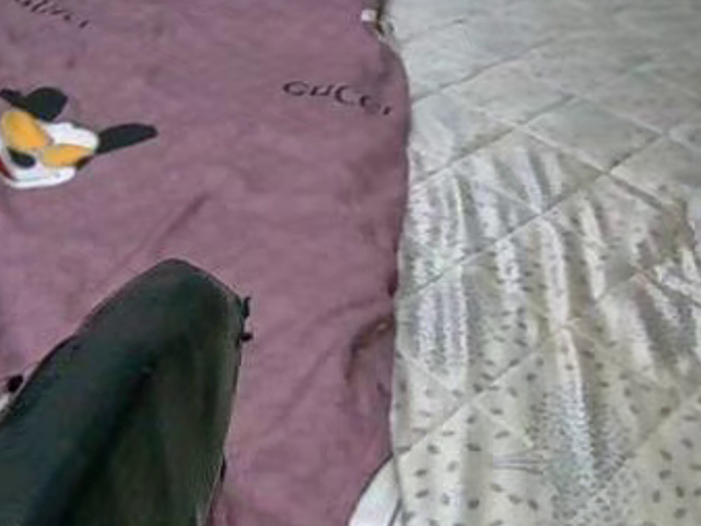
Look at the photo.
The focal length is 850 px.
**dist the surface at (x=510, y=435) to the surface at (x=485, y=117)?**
About 36.1 cm.

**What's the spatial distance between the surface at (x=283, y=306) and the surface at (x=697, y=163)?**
About 40.8 cm.

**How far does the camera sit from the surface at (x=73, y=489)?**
About 6.4 cm.

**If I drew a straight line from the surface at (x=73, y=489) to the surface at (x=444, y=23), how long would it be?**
About 90.2 cm.

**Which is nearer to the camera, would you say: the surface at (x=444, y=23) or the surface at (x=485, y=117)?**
The surface at (x=485, y=117).

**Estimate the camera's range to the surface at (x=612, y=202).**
About 67.6 cm.

